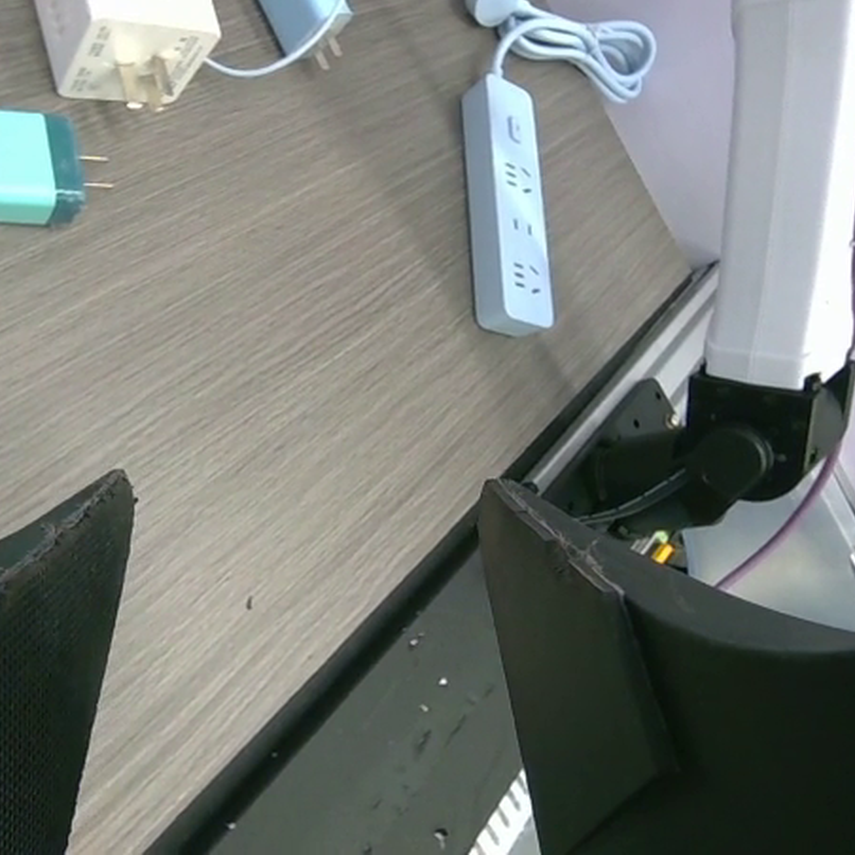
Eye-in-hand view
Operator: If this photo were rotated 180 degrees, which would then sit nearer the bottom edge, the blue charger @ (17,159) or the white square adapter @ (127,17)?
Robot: the white square adapter
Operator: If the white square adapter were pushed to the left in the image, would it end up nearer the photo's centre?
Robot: no
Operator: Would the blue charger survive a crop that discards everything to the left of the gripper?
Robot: no
